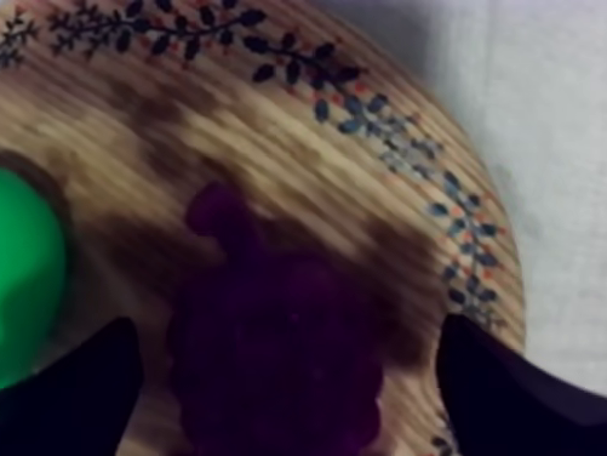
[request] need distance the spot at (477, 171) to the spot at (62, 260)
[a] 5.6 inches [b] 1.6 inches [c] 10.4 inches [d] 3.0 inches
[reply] a
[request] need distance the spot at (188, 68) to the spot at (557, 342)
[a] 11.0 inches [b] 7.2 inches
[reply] b
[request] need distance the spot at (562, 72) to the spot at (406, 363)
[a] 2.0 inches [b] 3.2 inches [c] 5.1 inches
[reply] c
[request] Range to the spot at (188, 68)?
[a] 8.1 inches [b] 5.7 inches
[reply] b
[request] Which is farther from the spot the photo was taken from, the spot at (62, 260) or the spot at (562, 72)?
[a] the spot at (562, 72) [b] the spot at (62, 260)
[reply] a
